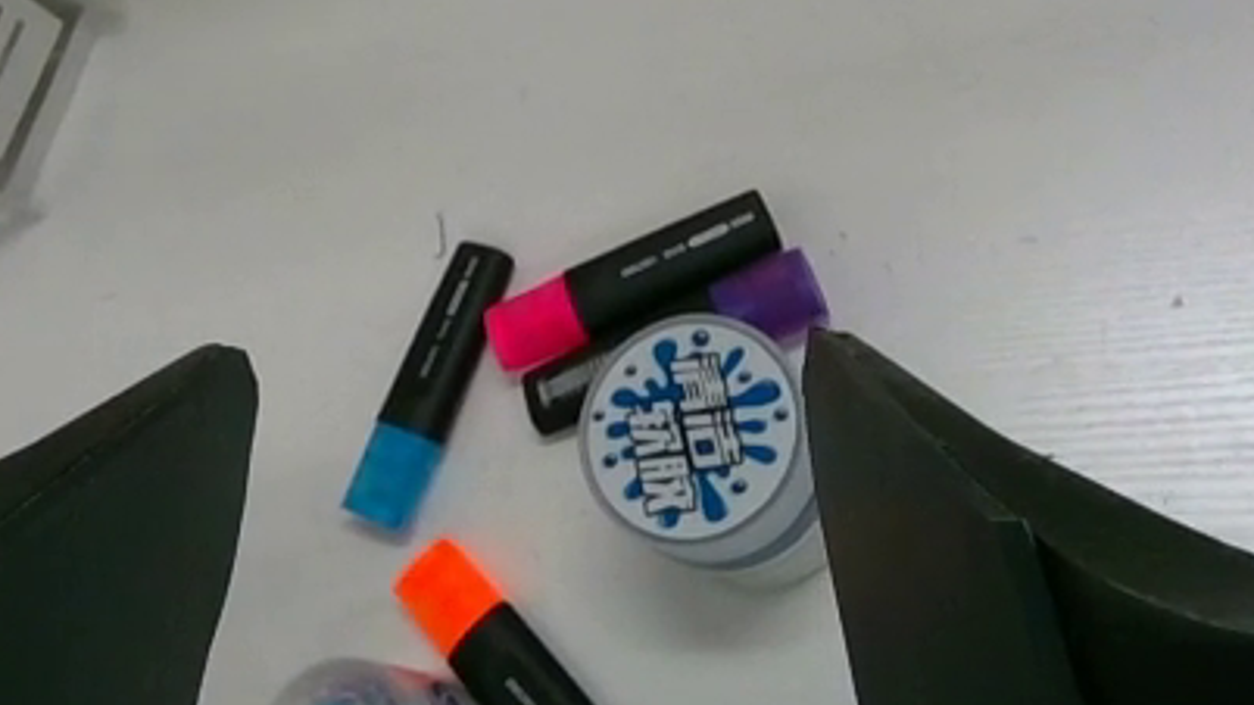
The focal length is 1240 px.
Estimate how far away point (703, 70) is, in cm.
45.5
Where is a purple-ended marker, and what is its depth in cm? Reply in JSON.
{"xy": [768, 294], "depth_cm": 38.9}
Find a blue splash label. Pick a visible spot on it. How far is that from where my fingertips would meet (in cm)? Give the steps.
Where the fingertips would meet: at (527, 365), depth ≈ 14.9 cm
Blue splash label: at (697, 435), depth ≈ 32.4 cm
Forward = object depth − fingertip depth = 32.4 − 14.9 = 17.5 cm
Right of the fingertips ≈ 3.8 cm
Down from the fingertips ≈ 4.1 cm
Total distance = √(forward² + right² + down²) = √(17.5² + 3.8² + 4.1²) = 18.4 cm
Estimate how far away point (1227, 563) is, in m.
0.08
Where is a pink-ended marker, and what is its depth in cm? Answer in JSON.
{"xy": [628, 279], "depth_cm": 41.4}
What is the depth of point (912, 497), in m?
0.10
